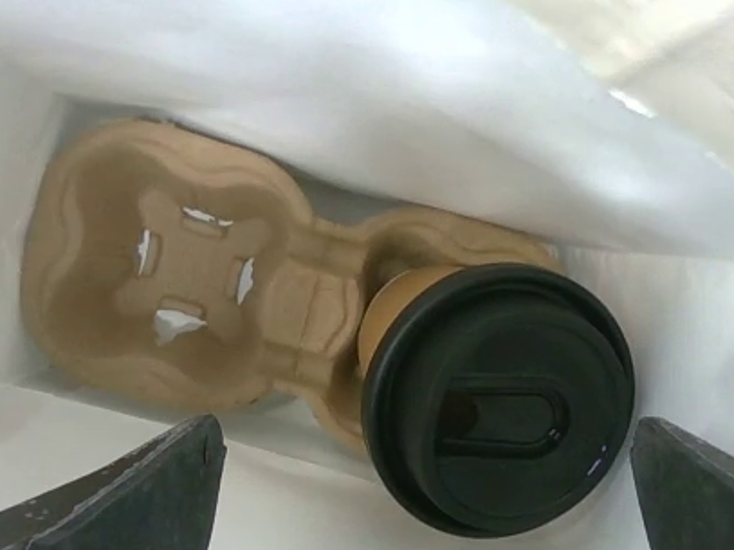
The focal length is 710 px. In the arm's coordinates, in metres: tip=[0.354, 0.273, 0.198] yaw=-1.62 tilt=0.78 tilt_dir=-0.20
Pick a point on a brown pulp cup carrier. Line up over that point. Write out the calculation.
Brown pulp cup carrier: at (165, 224)
Going straight down, the gripper lands at: (399, 386)
Error right in the image ≈ -0.082 m
Error up in the image ≈ 0.052 m
Image right, in the arm's axes = (cos(yaw), sin(yaw)) = (cos(-1.62), sin(-1.62)) = (-0.049, -0.999)
Image up, in the arm's axes = (-sin(yaw), cos(yaw)) = (0.999, -0.049)
Move = error right × image right + error up × image up = -0.082 × (-0.049, -0.999) + 0.052 × (0.999, -0.049) = (0.056, 0.079) m
Target = tip + move = (0.354, 0.273) + (0.056, 0.079) = (0.410, 0.352) m
Distance to move = √(0.056² + 0.079²) = 0.097 m
Already lined up (within 0.02 m)? 0.097 ≥ 0.02, so no
